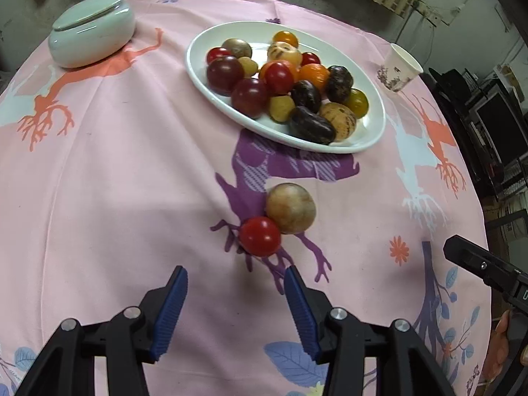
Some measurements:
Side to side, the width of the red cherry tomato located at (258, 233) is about 3.0 centimetres.
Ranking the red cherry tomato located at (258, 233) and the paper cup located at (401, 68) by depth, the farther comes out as the paper cup.
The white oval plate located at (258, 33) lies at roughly 25.7 centimetres from the camera.
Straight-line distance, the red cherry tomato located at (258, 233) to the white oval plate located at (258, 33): 30.1 centimetres.
